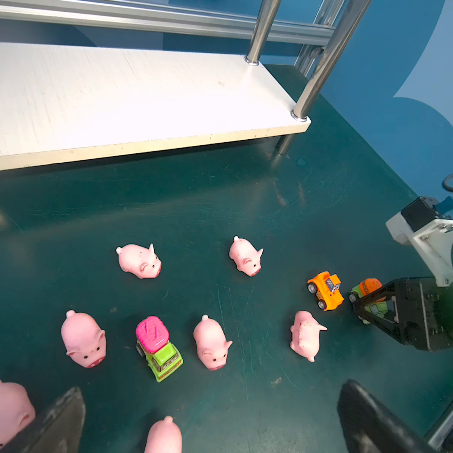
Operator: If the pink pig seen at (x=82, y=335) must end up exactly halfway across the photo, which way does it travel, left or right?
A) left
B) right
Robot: B) right
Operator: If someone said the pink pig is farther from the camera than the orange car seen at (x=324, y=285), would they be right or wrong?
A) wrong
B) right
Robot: A) wrong
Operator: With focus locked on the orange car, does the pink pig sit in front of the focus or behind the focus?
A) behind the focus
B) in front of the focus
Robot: B) in front of the focus
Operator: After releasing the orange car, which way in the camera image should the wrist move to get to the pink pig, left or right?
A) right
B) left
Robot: B) left
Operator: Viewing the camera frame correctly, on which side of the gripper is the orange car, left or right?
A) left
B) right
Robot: B) right
